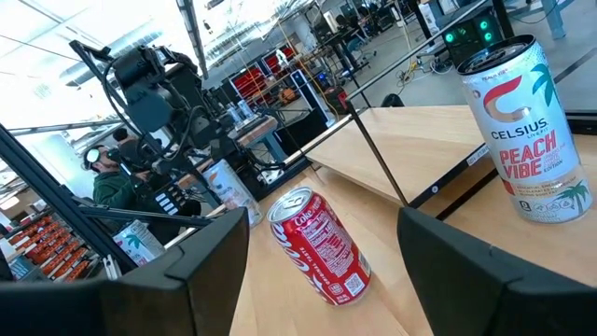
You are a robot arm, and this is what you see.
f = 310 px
Prompt: How distant is the red cola can from the gripper fingertips? Reply in plain English.
Response: Straight-line range from the fingertips to the red cola can: 0.193 metres.

